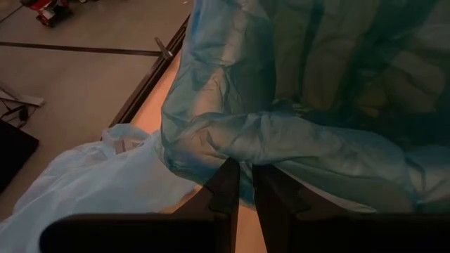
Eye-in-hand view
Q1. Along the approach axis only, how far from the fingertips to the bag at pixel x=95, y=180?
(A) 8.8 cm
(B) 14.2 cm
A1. B

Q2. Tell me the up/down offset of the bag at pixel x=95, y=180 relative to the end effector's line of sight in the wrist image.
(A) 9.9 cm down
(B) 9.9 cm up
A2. A

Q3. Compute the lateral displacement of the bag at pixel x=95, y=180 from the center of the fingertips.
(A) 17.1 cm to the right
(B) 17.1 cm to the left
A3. B

